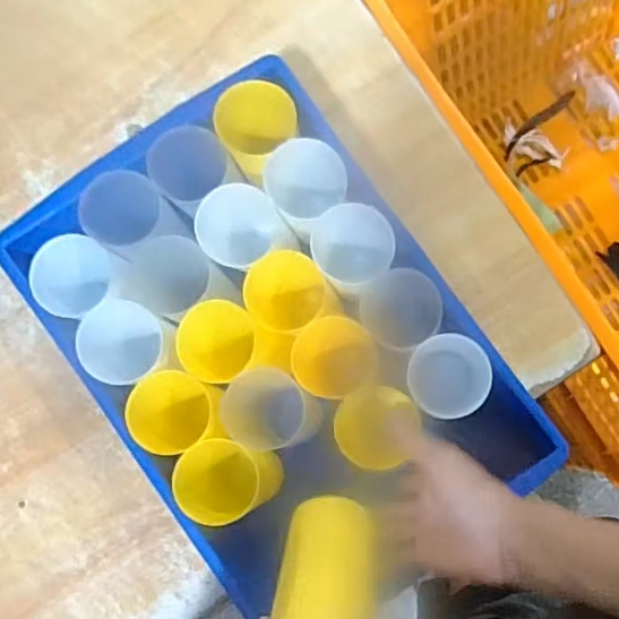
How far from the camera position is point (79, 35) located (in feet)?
2.320

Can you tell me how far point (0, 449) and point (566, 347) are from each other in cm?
52.3

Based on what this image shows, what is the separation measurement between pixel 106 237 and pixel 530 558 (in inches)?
15.63

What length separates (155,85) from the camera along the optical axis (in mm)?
691

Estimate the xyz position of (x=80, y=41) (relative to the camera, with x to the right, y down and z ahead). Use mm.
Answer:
(-196, -242, 706)

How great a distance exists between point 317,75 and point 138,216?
23.6 cm

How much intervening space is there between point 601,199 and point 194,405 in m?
0.702

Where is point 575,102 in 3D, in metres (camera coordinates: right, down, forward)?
(0.420, -0.317, 0.961)

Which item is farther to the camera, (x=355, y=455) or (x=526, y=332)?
(x=526, y=332)

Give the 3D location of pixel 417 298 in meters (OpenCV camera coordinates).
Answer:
(0.088, -0.006, 0.488)

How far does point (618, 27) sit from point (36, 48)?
0.776 metres

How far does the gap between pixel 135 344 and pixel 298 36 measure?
0.332m

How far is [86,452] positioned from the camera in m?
0.622

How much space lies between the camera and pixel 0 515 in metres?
0.627

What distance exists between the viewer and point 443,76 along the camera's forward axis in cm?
87.7

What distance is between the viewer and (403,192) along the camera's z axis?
0.621 meters

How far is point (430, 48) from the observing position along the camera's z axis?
0.814m

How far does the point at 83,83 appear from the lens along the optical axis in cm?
70.3

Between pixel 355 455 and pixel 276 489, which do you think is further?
pixel 276 489

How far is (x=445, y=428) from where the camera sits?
0.464m
